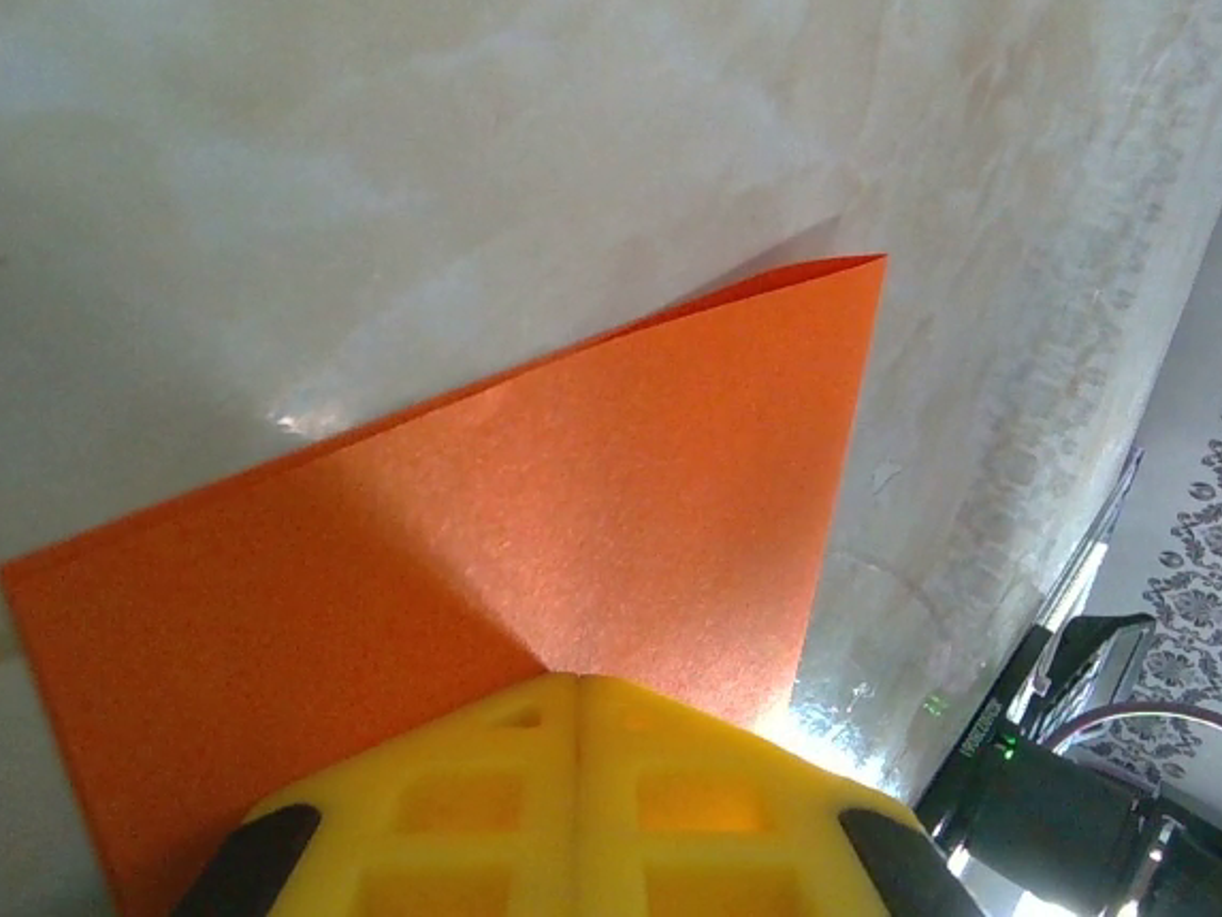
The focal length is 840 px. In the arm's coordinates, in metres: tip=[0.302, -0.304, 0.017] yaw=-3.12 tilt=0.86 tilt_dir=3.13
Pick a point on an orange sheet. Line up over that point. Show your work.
Orange sheet: pixel (611, 506)
Going straight down, the gripper lands at: (560, 707)
Offset right in the picture ≈ 0.006 m
Offset up in the picture ≈ 0.025 m
Picture right, in the arm's axes = (cos(yaw), sin(yaw)) = (cos(-3.12), sin(-3.12)) = (-1.000, -0.022)
Picture up, in the arm's axes = (-sin(yaw), cos(yaw)) = (0.022, -1.000)
Move = offset right × picture right + offset up × picture up = 0.006 × (-1.000, -0.022) + 0.025 × (0.022, -1.000) = (-0.005, -0.025) m
New position = tip + move = (0.302, -0.304) + (-0.005, -0.025) = (0.297, -0.329) m
Length of the move = √((-0.005)² + (-0.025)²) = 0.025 m
Lined up before the move (within 0.02 m)? 0.025 ≥ 0.02, so no
